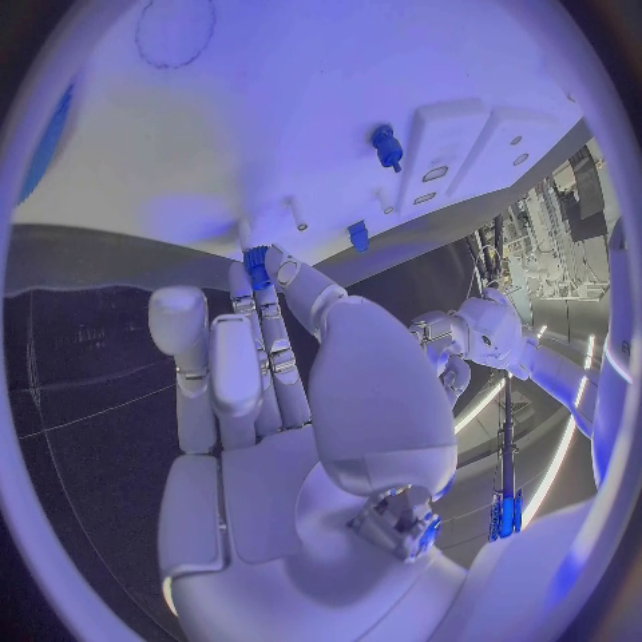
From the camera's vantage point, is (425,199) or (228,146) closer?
(228,146)

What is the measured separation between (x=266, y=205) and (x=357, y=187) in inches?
2.85

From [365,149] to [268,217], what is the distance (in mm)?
80

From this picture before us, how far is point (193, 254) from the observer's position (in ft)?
0.417

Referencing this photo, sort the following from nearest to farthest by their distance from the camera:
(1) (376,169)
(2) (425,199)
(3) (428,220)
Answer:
(1) (376,169) → (2) (425,199) → (3) (428,220)

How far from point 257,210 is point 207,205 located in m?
0.036

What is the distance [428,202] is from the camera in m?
0.165

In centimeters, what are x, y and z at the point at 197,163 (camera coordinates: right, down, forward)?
(-5.5, -5.9, 6.2)

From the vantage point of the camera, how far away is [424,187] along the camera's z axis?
129mm

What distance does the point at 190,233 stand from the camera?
10.3 cm

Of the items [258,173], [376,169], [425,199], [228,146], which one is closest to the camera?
[228,146]

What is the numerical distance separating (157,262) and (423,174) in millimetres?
221

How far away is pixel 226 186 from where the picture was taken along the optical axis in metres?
0.083

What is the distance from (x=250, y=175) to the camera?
0.084 m

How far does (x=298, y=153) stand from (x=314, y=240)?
0.383ft

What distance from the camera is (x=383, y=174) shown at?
0.387 ft

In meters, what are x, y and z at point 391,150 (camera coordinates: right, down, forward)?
(0.043, -0.075, 0.077)

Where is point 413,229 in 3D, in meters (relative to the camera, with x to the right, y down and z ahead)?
(0.169, -0.124, 0.263)

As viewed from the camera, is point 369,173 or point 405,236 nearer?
point 369,173

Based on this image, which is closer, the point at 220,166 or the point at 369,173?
the point at 220,166

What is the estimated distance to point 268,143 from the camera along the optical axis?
7.0cm

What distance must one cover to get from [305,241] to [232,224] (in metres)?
0.093

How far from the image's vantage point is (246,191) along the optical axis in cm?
9.4
